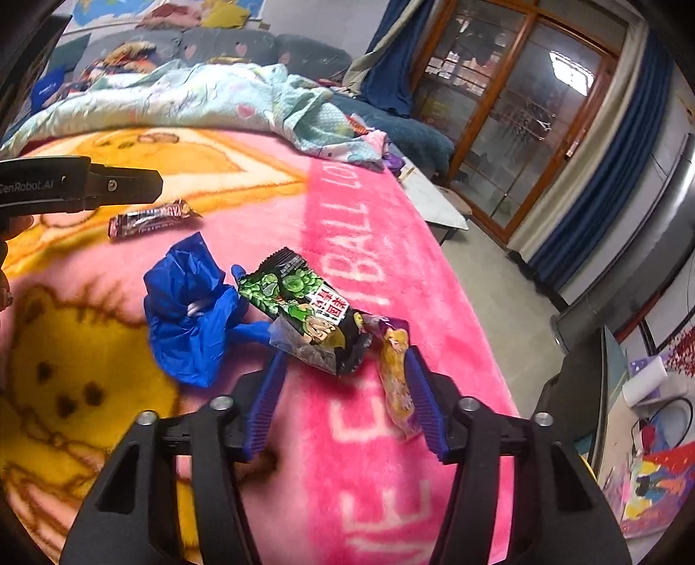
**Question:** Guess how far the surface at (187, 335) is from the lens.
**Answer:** Somewhere near 116 millimeters.

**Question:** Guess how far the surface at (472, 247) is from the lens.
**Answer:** Somewhere near 1669 millimeters.

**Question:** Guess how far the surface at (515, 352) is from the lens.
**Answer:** Somewhere near 1096 millimeters.

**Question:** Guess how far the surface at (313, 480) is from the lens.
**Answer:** Somewhere near 100 millimeters.

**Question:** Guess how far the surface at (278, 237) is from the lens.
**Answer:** Somewhere near 209 millimeters.

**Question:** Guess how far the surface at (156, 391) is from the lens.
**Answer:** Somewhere near 100 millimeters.

